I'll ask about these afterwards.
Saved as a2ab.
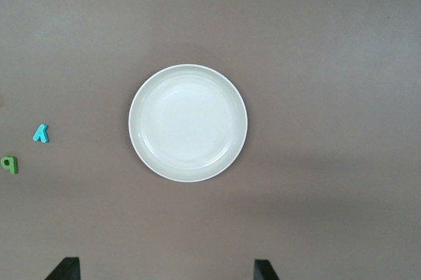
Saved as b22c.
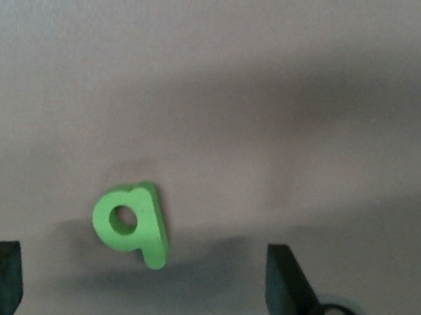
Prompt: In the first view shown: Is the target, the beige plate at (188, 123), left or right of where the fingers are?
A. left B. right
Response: B

